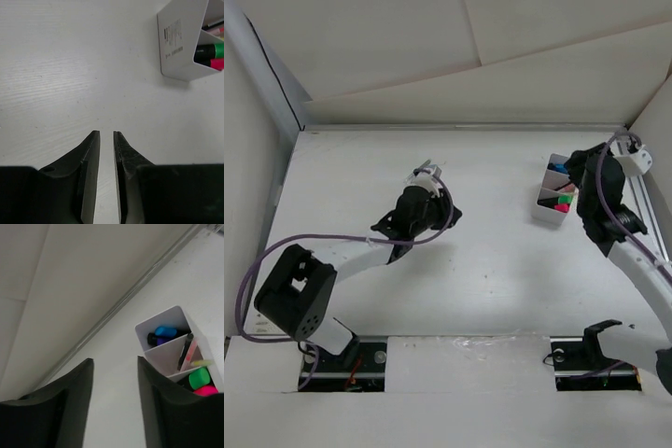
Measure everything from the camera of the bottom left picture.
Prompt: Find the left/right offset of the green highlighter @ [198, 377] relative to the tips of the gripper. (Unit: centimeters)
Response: About 12.4 centimeters to the right.

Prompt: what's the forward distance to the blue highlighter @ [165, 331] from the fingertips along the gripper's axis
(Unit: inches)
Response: Approx. 5.8 inches.

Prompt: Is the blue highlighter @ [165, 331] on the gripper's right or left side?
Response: Easy: right.

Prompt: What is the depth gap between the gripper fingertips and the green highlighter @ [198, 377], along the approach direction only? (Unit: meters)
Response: 0.052 meters ahead.

